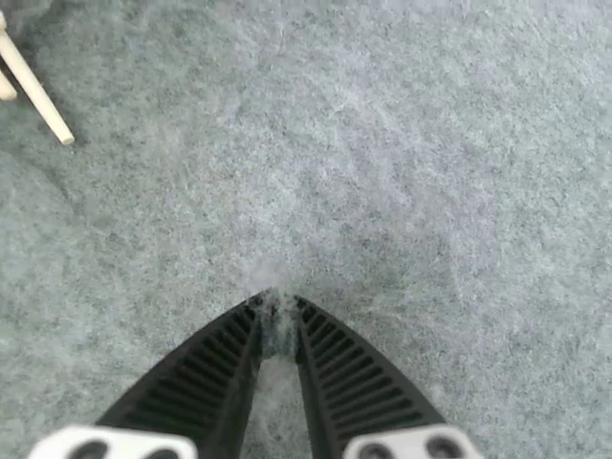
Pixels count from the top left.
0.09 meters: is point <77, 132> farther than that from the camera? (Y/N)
Y.
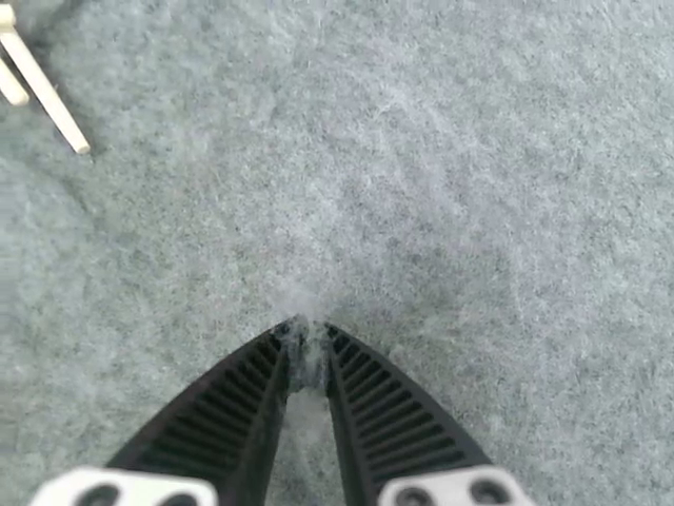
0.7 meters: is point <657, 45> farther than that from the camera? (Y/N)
N.
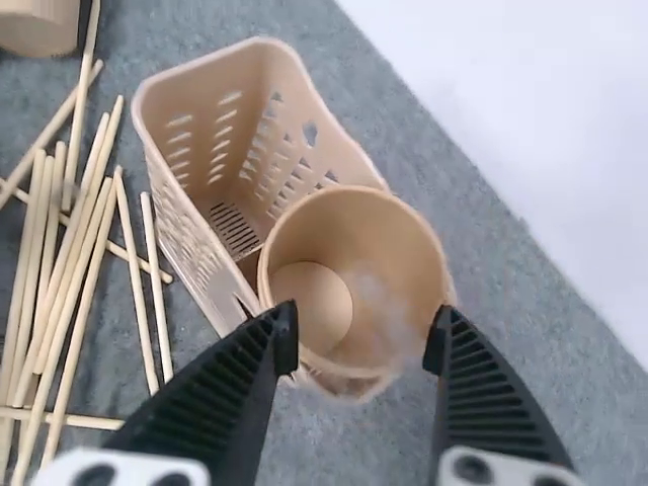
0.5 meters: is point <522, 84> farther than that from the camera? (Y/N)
N.
